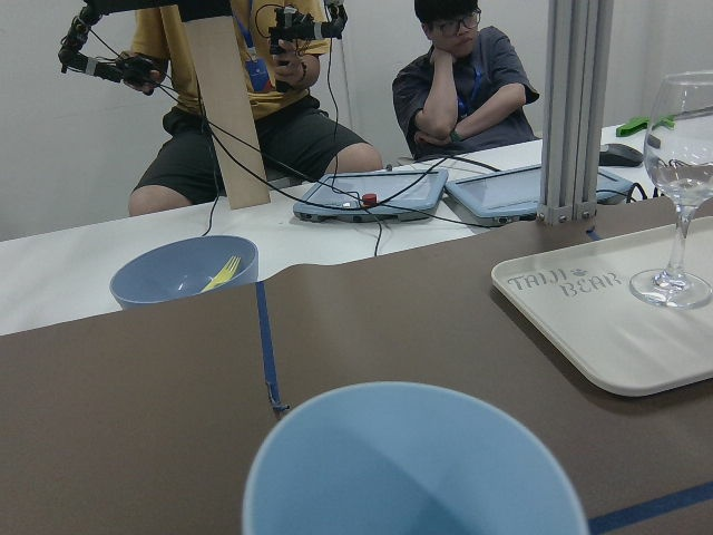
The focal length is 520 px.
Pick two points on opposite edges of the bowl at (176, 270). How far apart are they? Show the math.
Real span ≈ 19.5 cm
Edge pixels: (110, 284), (256, 252)
Span in the image = √((256 − 110)² + (284 − 252)²) = 149 px
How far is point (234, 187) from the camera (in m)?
1.16
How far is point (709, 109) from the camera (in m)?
0.40
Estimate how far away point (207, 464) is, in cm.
37.7
